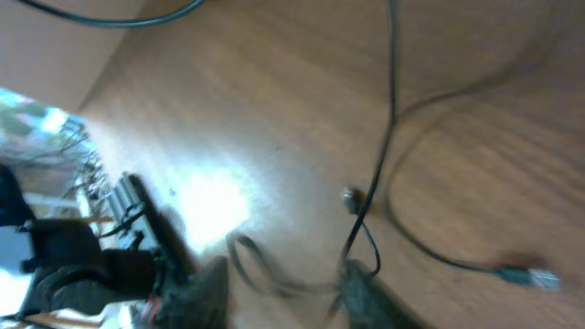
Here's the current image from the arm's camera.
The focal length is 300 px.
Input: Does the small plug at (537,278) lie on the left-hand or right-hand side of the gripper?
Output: Right
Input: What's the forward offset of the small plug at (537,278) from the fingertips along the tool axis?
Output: About 0.089 m
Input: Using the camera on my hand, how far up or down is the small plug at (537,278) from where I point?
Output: Down 0.093 m
